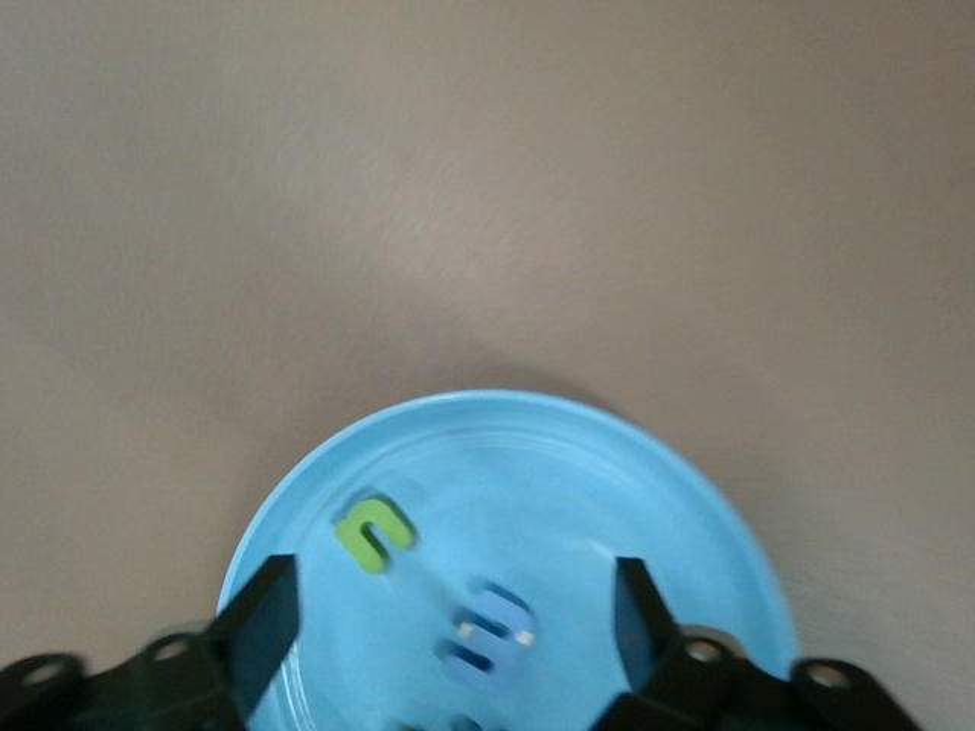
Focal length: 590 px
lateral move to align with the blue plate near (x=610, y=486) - 5.2 cm to the right
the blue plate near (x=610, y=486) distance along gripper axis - 4.5 cm
